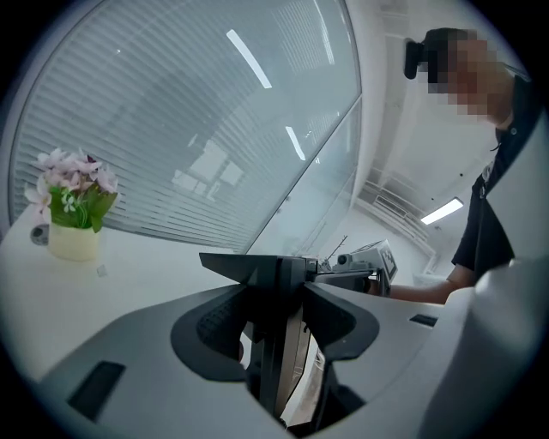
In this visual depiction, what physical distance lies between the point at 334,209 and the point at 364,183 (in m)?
1.921

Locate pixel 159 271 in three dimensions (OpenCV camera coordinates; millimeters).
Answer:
(-309, 138, 271)

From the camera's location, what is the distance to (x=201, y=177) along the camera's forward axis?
38.9cm

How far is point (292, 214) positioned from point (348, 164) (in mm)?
1026

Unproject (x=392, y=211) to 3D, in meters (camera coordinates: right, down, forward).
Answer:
(2.881, -0.225, 2.509)

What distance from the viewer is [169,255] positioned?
33.9 cm

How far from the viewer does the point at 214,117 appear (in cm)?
30.4

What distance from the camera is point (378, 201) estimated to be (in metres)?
2.687

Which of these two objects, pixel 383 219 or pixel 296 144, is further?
pixel 383 219

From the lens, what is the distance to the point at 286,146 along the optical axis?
0.574m

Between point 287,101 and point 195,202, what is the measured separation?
548 millimetres

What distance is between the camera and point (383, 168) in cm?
228.1

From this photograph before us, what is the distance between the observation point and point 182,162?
0.319 m

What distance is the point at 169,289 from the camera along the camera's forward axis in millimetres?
255

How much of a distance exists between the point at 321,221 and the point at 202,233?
1.561m

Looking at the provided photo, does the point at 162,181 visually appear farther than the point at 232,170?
No

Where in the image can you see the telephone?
(276, 278)

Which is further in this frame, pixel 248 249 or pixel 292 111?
pixel 248 249
